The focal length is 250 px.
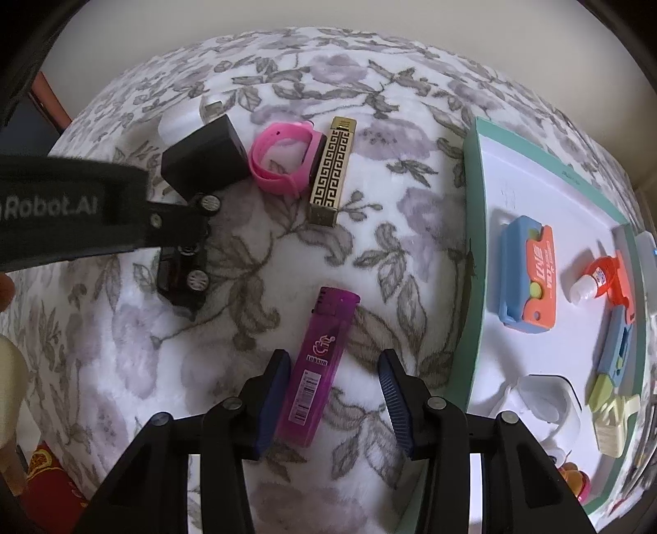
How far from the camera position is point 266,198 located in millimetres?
149

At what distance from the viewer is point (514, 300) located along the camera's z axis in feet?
0.362

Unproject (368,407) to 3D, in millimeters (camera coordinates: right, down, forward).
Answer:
(18, 60, 117)

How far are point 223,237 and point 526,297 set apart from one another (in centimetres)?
17.8

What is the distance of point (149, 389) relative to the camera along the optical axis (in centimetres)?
11.8

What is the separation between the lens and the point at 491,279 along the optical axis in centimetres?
13.1

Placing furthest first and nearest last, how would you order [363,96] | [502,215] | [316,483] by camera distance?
[363,96], [502,215], [316,483]

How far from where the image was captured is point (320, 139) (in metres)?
0.141

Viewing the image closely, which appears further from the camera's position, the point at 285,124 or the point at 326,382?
the point at 285,124

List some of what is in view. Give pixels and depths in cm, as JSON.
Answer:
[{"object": "purple lighter", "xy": [318, 366], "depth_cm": 11.2}]

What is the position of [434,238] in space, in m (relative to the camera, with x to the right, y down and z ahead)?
(0.060, -0.031, 0.141)

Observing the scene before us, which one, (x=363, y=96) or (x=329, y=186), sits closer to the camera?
(x=329, y=186)

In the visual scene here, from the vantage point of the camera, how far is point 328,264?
0.449 feet

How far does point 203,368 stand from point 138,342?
0.055 metres

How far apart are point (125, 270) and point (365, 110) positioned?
0.742 feet

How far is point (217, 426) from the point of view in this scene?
6.1 cm

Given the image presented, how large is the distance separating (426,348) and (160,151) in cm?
26.7

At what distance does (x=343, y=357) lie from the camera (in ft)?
0.407
